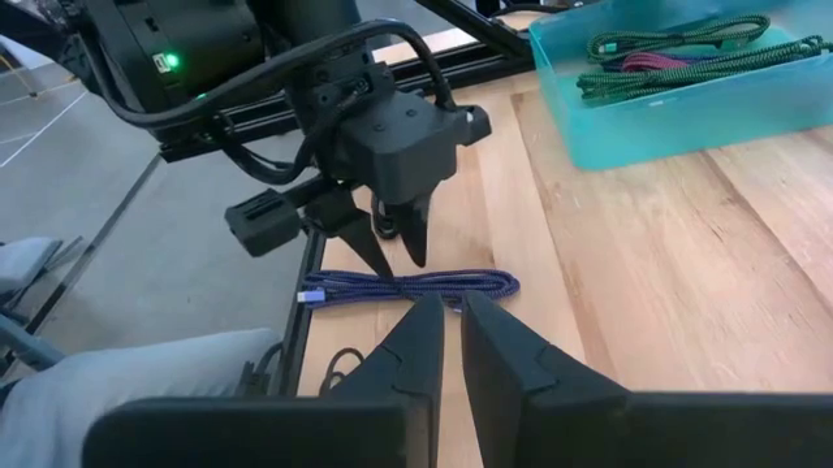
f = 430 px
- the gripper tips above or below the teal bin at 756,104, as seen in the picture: below
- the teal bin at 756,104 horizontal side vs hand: right
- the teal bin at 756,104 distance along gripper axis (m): 0.233
